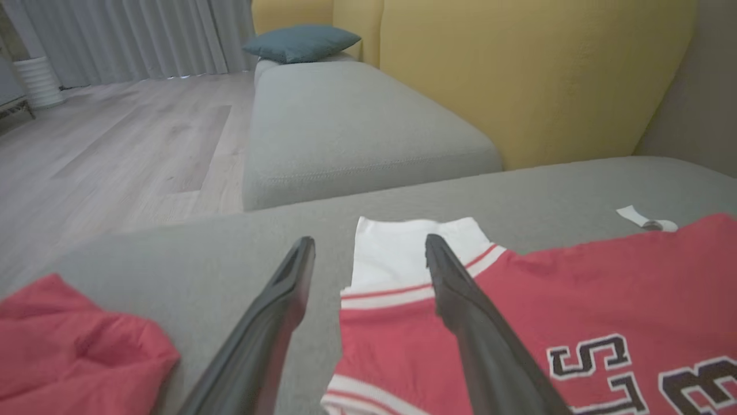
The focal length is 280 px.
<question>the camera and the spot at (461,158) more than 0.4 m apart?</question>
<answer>yes</answer>
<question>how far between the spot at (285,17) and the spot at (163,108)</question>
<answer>approx. 1.18 m</answer>
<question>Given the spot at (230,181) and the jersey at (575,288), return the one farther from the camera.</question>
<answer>the spot at (230,181)</answer>
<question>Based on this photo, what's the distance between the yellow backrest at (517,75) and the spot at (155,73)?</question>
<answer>approx. 3.66 m</answer>
